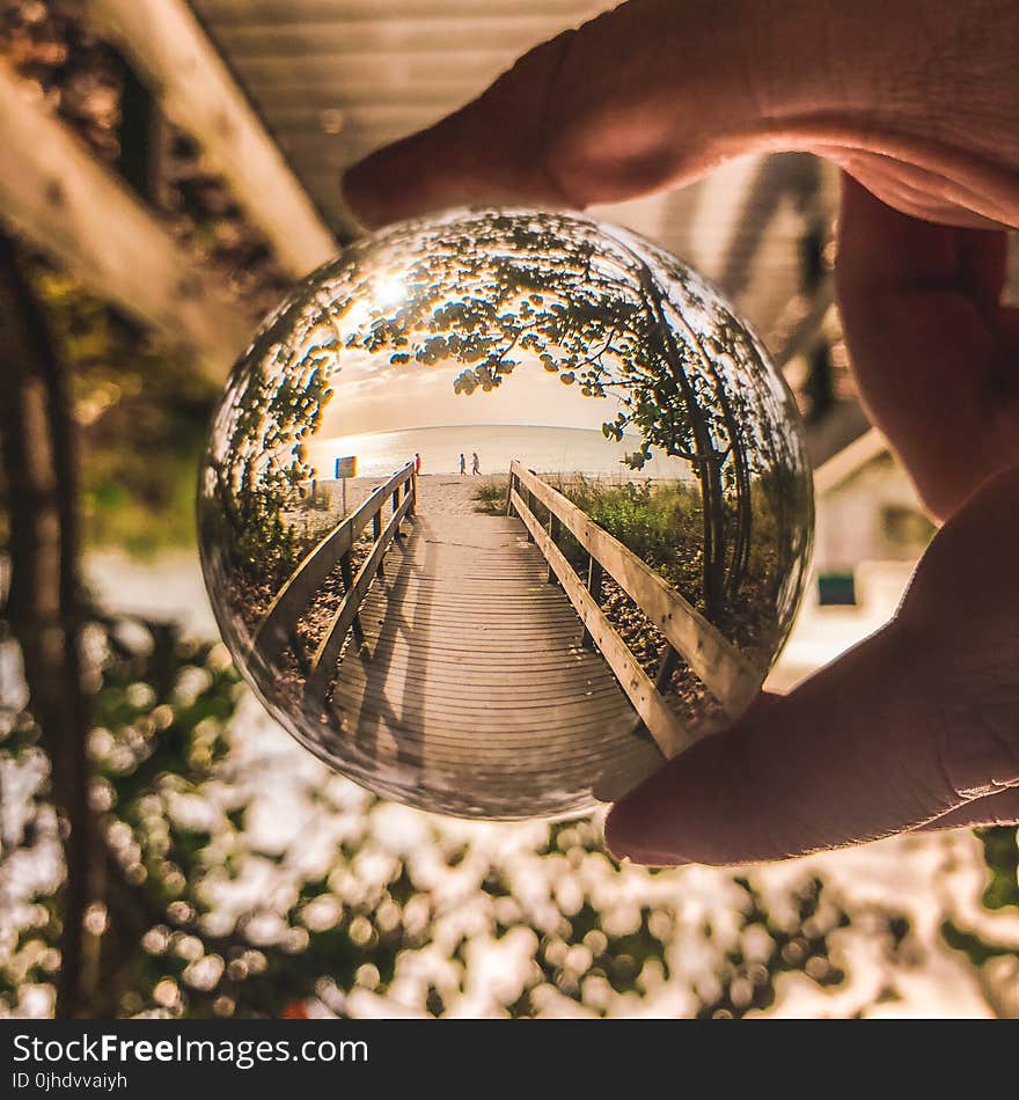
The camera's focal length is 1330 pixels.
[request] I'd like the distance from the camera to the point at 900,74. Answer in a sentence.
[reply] It's about 19.3 cm away.
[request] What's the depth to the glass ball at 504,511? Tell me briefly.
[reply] Approximately 16.5 cm.
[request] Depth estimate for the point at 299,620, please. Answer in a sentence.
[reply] It's roughly 17.8 cm from the lens.
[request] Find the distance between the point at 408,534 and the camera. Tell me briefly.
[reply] 16.6 cm or so.
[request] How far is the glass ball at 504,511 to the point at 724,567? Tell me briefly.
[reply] Roughly 3.3 cm.
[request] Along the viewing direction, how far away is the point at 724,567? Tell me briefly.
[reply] 17.7 cm from the camera.
